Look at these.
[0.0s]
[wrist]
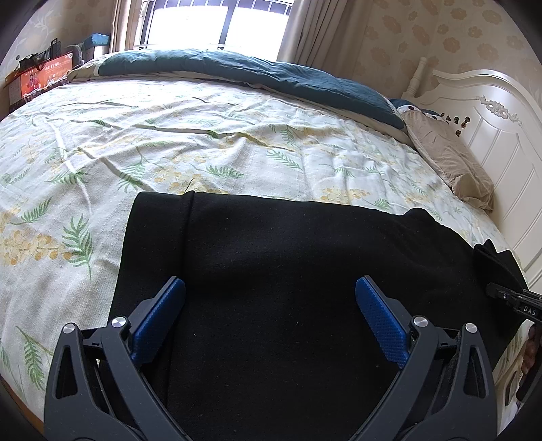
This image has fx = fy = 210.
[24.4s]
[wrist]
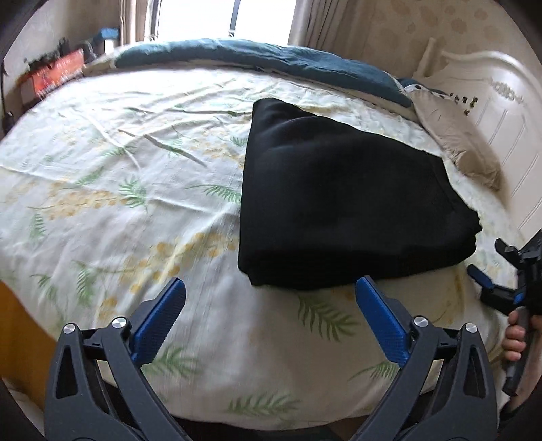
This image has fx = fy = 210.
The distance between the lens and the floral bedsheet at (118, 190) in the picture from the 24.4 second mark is 170 mm.
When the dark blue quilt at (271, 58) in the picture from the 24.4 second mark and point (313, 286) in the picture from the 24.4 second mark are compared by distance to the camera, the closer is point (313, 286) in the picture from the 24.4 second mark.
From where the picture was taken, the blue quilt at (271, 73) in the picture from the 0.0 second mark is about 575 mm away.
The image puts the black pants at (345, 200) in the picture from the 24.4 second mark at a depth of 152 mm.
